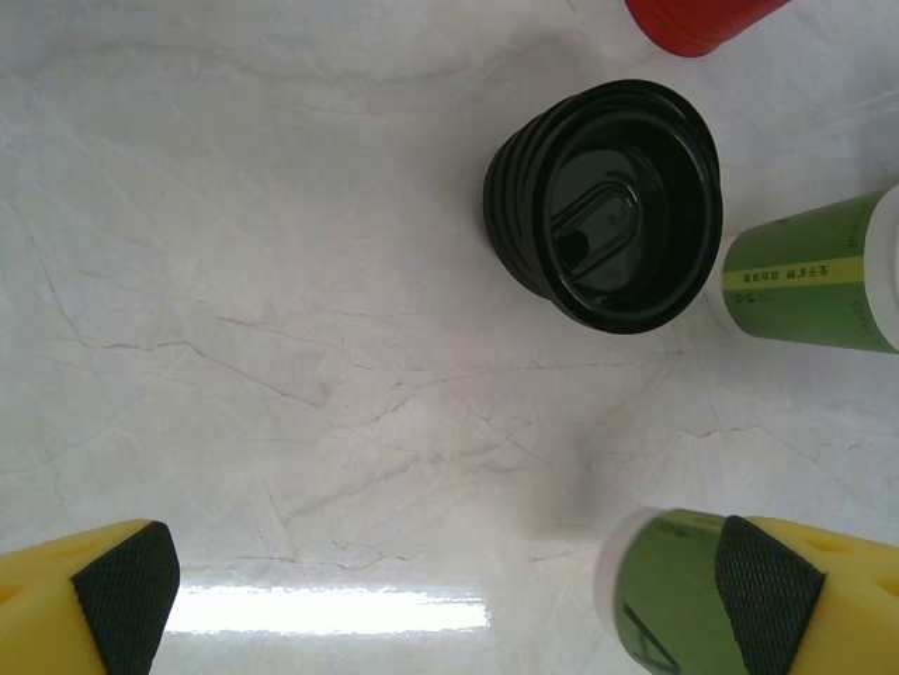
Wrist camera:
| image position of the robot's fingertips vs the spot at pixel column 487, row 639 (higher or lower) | higher |
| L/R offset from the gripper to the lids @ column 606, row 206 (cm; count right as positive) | 6.8 |
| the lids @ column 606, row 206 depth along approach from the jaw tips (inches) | 6.3 |
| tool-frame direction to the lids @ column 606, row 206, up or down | up |
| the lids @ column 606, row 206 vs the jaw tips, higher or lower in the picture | higher |
